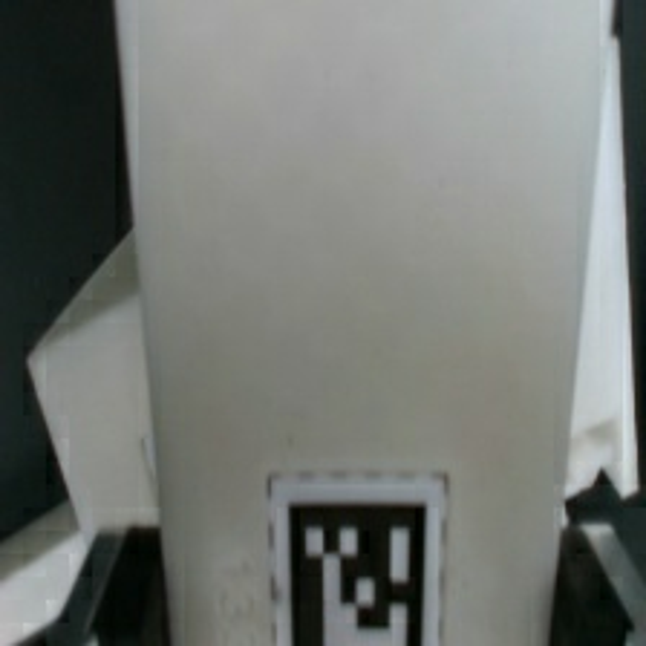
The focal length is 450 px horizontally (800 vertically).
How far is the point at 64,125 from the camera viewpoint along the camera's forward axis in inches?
8.38

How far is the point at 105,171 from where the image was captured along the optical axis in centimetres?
21.7

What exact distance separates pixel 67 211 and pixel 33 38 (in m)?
0.04

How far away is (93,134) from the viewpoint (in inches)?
8.42

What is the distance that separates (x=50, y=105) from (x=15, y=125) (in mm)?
18

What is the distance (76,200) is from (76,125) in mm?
20

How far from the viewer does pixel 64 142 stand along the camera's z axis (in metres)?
0.21

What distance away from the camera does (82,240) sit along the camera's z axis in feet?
0.73

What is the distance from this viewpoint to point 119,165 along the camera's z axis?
216mm

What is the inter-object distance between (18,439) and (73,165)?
0.295ft

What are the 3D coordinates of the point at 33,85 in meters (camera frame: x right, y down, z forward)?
(-0.135, -0.060, 0.209)

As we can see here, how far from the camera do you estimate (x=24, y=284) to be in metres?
0.23

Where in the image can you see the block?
(347,260)

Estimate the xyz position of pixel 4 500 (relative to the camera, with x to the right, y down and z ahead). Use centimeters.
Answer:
(-17.3, 5.5, 24.4)

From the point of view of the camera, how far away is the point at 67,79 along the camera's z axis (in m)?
0.21
